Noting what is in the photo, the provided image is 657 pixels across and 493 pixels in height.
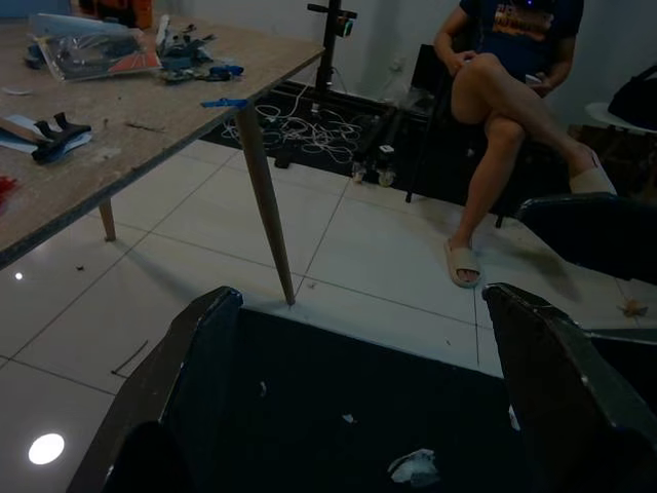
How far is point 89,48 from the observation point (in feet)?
1.803

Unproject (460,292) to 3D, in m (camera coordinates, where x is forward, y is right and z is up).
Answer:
(1.336, 0.409, -0.156)

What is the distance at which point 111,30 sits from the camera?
25.26 inches

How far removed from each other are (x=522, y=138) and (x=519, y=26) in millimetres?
476

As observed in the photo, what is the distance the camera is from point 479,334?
1207mm

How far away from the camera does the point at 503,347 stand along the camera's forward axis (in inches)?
3.91

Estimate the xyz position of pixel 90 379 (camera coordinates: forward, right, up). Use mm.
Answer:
(899, -530, -297)

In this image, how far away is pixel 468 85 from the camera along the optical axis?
1328 millimetres

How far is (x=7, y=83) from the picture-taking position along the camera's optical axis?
1.527 feet

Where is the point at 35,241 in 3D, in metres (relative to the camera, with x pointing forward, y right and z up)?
(0.291, -0.211, 0.001)

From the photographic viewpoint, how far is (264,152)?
0.860m

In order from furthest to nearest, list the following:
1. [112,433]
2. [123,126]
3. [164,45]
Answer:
[164,45], [123,126], [112,433]

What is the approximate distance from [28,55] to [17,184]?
0.310 meters

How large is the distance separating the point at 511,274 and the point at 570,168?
0.392 metres

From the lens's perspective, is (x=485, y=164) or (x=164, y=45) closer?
(x=164, y=45)

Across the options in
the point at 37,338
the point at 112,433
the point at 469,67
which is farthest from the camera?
the point at 469,67

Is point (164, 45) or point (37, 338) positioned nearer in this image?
point (164, 45)

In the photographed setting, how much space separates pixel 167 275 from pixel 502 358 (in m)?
1.186

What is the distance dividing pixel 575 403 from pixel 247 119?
0.805m

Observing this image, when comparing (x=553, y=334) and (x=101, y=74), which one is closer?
(x=553, y=334)

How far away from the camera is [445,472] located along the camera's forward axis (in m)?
0.853

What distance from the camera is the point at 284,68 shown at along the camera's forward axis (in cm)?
66.1

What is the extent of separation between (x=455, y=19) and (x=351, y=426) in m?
1.549
